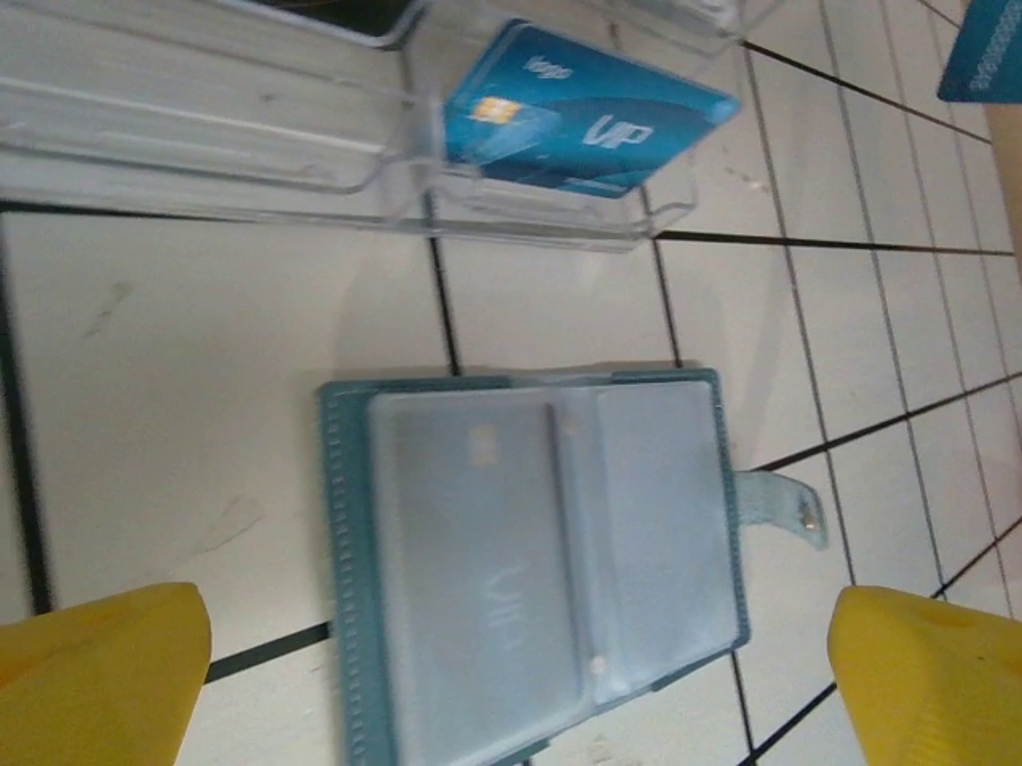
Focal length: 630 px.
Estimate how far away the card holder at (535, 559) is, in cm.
18.3
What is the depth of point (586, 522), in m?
0.188
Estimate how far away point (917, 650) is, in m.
0.076
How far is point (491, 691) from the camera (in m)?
0.160
